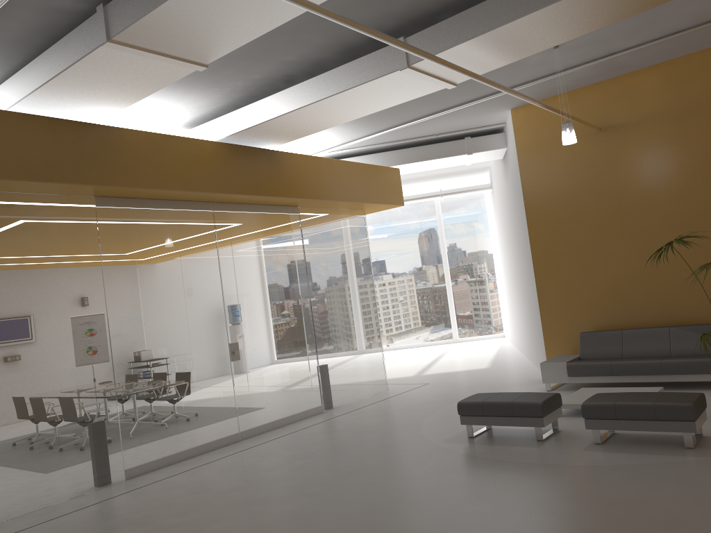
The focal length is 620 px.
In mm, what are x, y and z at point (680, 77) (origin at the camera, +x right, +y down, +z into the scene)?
(4589, -2669, 8686)

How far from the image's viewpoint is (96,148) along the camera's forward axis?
22.1 ft

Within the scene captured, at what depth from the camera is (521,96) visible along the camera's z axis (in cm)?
708

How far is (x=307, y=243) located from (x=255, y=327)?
177cm

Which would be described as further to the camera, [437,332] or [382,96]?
[437,332]

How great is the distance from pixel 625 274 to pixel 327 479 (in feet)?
18.9

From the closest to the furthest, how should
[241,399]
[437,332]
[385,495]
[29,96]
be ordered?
1. [385,495]
2. [29,96]
3. [241,399]
4. [437,332]

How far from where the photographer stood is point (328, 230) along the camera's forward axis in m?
10.3

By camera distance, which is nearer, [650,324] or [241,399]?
[241,399]

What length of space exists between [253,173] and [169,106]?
1.38 m

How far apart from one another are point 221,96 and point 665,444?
20.9ft

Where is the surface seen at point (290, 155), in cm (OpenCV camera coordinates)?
(-96, -164, 913)

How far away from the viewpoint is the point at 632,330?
29.1 ft

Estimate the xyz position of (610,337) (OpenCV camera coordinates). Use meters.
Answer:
(3.74, 1.04, 9.04)

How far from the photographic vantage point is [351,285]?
10636mm

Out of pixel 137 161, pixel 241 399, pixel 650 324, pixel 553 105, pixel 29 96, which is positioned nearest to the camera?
pixel 29 96

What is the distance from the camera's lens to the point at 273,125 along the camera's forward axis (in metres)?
7.88

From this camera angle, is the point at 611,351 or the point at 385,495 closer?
the point at 385,495

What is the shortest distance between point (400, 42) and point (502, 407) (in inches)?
152

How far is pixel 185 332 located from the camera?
7894mm

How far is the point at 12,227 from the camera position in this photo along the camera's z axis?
6417mm

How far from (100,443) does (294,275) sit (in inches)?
149

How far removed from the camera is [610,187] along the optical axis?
933 cm
